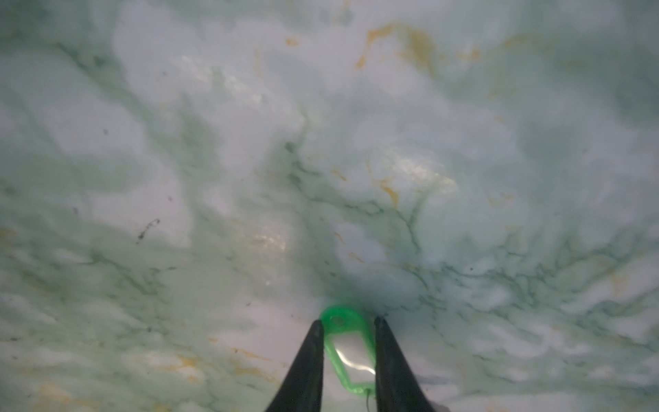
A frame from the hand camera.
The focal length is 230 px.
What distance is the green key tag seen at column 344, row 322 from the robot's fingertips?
0.2 inches from the fingertips.
